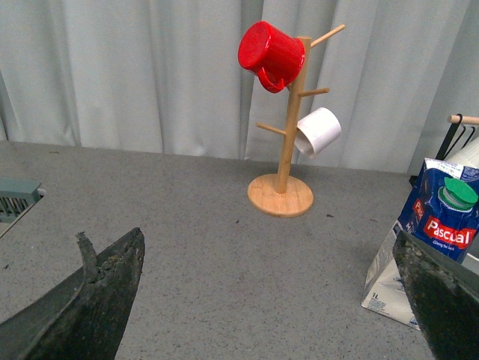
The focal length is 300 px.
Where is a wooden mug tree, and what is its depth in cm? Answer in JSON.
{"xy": [278, 194], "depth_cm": 58.6}
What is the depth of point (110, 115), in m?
0.680
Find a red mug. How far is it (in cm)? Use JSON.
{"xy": [272, 54], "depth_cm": 39.8}
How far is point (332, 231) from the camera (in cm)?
52.4
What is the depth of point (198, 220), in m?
0.527
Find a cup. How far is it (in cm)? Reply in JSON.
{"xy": [319, 127], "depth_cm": 51.1}
